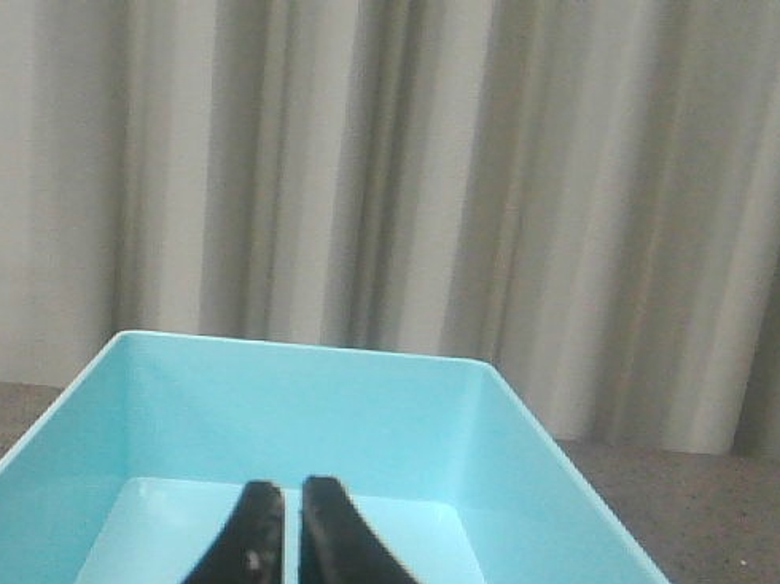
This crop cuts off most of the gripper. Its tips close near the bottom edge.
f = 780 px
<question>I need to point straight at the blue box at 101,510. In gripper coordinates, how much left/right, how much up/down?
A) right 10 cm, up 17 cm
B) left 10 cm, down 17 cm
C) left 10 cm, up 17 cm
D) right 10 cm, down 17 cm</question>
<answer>B</answer>
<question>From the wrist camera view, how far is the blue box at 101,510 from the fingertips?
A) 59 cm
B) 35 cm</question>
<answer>B</answer>
